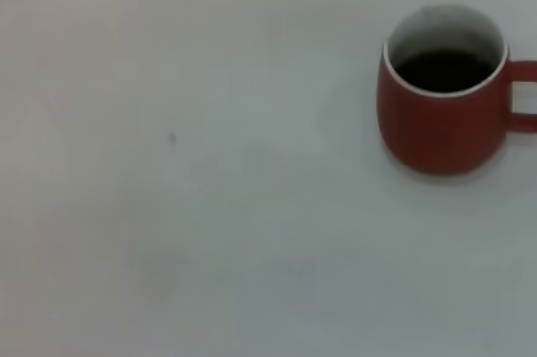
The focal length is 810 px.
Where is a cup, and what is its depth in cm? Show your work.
Position in the image: (447, 116)
Edge pixels: (421, 8), (493, 153)
Apparent size = sqrt((493 - 421)^2 + (153 - 8)^2) = 162 px
True size ≈ 11.0 cm
Depth = focal length * true size / apparent size = 810 * 11.0 / 162 = 55.0 cm
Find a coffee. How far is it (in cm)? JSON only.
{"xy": [438, 71], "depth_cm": 57.0}
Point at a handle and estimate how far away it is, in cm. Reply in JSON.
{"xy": [521, 71], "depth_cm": 54.6}
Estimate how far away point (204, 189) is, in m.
0.588
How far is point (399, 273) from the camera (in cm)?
54.9
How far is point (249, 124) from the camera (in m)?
0.615
